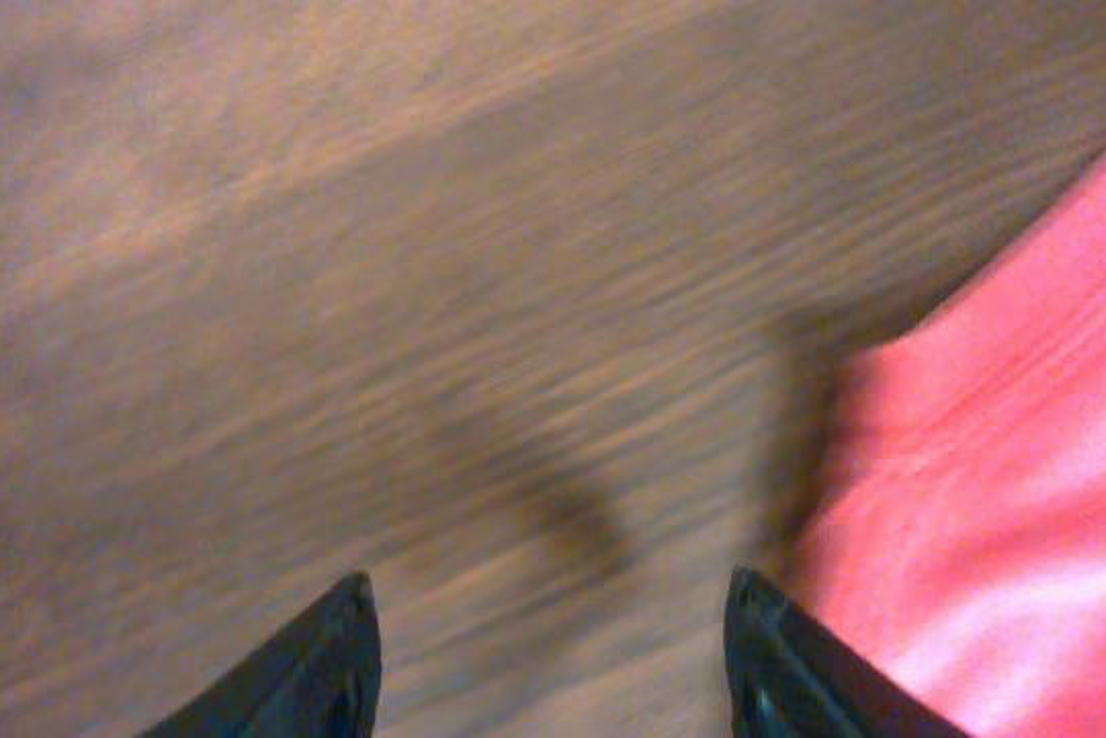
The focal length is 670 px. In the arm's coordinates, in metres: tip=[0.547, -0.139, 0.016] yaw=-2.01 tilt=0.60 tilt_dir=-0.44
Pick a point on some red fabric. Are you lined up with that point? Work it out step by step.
Red fabric: at (1008, 544)
Going straight down, the gripper lands at: (550, 582)
Error right in the image ≈ 0.081 m
Error up in the image ≈ 0.007 m
Image right, in the arm's axes = (cos(yaw), sin(yaw)) = (cos(-2.01), sin(-2.01)) = (-0.425, -0.905)
Image up, in the arm's axes = (-sin(yaw), cos(yaw)) = (0.905, -0.425)
Move = error right * image right + error up * image up = 0.081 * (-0.425, -0.905) + 0.007 * (0.905, -0.425) = (-0.028, -0.076) m
Goal = tip + move = (0.547, -0.139) + (-0.028, -0.076) = (0.519, -0.215) m
Distance to move = sqrt((-0.028)^2 + (-0.076)^2) = 0.081 m
Lined up (within 0.02 m)? 0.081 >= 0.02, so no
